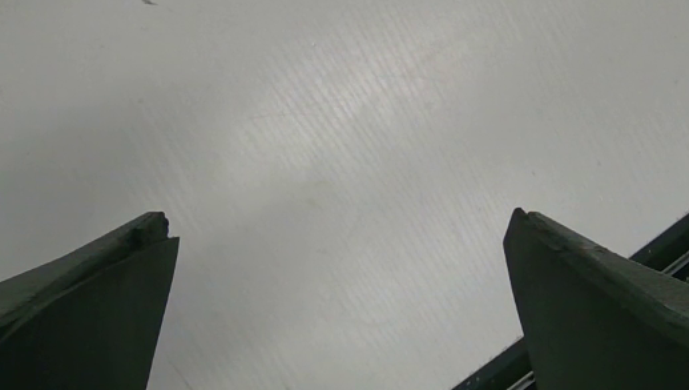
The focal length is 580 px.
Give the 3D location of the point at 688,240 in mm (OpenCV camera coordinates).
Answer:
(224, 29, 373)

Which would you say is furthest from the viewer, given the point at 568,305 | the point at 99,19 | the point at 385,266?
the point at 385,266

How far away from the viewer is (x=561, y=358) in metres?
0.116

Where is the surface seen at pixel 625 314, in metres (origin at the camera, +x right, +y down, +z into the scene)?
(0.043, 0.018, 0.089)

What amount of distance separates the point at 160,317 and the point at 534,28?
0.920ft

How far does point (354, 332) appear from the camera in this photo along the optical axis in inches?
12.85

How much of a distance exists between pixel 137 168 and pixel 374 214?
0.418ft

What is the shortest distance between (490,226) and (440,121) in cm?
6.9

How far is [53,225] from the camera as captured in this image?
28.8cm

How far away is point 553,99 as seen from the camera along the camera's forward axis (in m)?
0.342

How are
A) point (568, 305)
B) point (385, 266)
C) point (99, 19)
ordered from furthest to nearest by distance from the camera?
point (385, 266), point (99, 19), point (568, 305)

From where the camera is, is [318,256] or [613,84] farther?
[613,84]

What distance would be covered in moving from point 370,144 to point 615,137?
15.8cm

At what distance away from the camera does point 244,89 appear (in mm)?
302

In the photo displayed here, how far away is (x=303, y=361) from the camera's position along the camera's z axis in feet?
1.055

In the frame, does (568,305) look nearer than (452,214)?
Yes

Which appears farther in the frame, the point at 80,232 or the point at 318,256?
the point at 318,256

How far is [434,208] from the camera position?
330mm

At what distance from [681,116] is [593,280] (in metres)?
0.322

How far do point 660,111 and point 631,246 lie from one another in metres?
0.088

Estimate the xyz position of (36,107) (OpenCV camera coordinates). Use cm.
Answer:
(-15.1, -4.3, 28.1)

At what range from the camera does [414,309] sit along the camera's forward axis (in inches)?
13.11

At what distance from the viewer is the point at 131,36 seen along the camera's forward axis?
28.8cm
